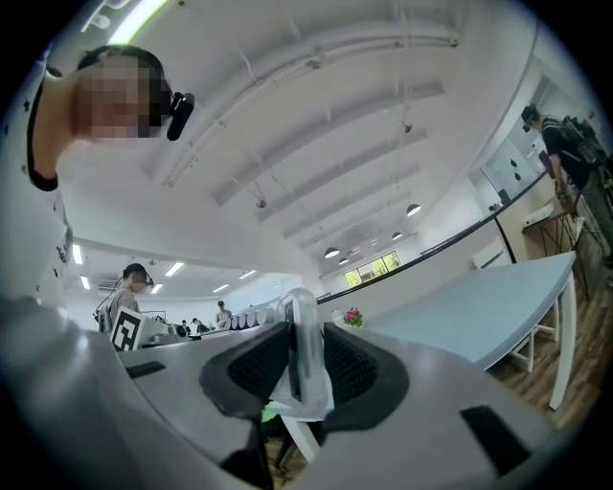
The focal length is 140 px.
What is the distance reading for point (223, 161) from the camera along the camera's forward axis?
205.1cm

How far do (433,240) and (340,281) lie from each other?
4451mm

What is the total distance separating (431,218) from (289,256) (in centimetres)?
570.7

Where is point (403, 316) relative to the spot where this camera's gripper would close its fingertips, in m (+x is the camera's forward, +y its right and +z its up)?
(0.591, 0.568, -0.331)

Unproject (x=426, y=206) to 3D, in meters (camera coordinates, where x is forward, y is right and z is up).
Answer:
(4.473, 4.608, 1.662)

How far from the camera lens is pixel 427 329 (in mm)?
442

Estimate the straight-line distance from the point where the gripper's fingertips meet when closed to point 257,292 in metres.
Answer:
6.282

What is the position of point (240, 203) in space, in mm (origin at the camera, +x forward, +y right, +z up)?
(3168, -1542, 1096)

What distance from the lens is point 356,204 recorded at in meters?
4.856

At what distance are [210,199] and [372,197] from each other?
4872mm

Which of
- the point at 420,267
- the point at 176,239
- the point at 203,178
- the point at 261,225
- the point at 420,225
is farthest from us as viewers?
the point at 420,225

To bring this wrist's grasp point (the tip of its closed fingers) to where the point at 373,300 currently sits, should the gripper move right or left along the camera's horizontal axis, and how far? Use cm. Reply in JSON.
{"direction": "right", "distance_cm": 48.8}

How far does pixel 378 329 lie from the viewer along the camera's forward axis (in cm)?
69.1

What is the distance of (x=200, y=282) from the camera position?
5.362m

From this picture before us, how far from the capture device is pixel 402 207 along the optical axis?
5608 millimetres

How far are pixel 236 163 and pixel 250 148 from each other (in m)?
0.373

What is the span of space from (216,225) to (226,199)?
57.1 centimetres

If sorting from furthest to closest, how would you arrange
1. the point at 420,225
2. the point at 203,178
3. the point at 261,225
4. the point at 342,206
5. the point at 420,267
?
the point at 420,225
the point at 342,206
the point at 261,225
the point at 203,178
the point at 420,267

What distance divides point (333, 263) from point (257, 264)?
3.908 m

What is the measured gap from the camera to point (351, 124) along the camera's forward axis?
2063 mm

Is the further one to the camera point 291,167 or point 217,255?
point 291,167

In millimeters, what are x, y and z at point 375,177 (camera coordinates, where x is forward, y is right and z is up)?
(4009, 2190, 2266)

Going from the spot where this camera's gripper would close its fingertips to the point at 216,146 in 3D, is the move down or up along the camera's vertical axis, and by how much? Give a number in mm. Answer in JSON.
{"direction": "up", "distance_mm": 1661}

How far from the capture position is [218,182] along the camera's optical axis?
2.391m

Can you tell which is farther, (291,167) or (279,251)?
(279,251)

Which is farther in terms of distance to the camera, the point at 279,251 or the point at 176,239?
the point at 279,251

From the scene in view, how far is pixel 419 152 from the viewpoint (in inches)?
126.20
